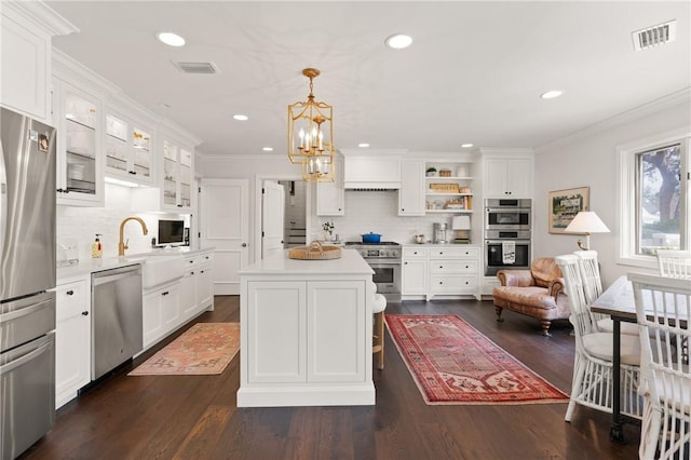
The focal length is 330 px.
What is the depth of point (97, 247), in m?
3.193
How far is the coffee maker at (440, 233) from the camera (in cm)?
597.5
